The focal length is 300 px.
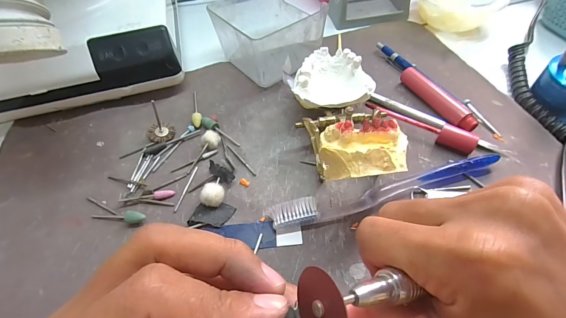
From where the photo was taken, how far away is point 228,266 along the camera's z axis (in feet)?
0.339

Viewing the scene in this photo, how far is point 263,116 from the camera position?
300mm

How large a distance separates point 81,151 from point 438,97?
343 millimetres

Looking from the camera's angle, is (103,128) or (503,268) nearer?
(503,268)

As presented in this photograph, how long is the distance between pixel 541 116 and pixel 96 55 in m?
0.414

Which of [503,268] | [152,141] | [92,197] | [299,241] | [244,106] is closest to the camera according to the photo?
[503,268]

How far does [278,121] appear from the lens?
0.966ft

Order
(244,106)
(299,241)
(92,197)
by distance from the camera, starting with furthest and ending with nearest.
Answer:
(244,106)
(92,197)
(299,241)

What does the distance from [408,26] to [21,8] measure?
38.4 centimetres

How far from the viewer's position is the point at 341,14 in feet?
1.226

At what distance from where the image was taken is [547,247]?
97mm

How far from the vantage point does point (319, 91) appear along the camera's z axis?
264 mm

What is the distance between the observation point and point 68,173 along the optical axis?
269mm

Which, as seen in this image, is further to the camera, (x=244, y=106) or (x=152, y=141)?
(x=244, y=106)

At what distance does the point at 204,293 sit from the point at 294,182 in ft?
0.540

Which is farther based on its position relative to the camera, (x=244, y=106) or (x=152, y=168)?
(x=244, y=106)

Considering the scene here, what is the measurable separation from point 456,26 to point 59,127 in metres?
0.462

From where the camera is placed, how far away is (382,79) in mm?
324

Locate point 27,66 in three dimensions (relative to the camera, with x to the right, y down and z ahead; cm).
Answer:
(-22.7, -8.2, 26.5)

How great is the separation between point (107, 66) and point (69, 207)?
0.439 ft

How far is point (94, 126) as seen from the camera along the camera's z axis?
0.968 feet

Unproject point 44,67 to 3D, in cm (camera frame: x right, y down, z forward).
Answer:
(-21.6, -8.3, 27.0)

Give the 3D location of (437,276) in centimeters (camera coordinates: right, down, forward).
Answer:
(5.3, 4.0, 10.1)
